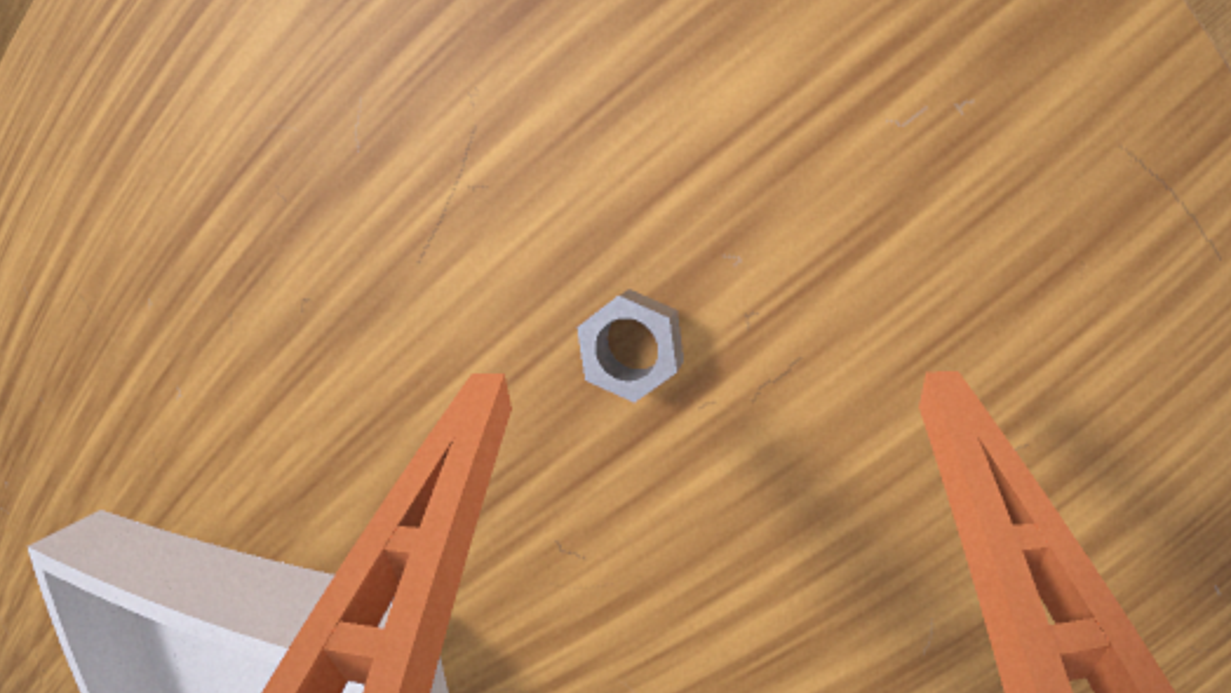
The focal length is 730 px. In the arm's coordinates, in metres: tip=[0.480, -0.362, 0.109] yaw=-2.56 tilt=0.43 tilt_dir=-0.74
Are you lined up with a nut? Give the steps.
Nut: pixel (604, 360)
Where the gripper would land: (738, 336)
Gap right in the image ≈ -0.022 m
Gap up in the image ≈ -0.003 m
Image right, in the arm's axes = (cos(yaw), sin(yaw)) = (cos(-2.56), sin(-2.56)) = (-0.836, -0.549)
Image up, in the arm's axes = (-sin(yaw), cos(yaw)) = (0.549, -0.836)
Move = gap right × image right + gap up × image up = -0.022 × (-0.836, -0.549) + (-0.003) × (0.549, -0.836) = (0.017, 0.015) m
Target = tip + move = (0.480, -0.362) + (0.017, 0.015) = (0.497, -0.347) m
Distance to move = √(0.017² + 0.015²) = 0.023 m
Lined up (within 0.02 m)? 0.023 ≥ 0.02, so no
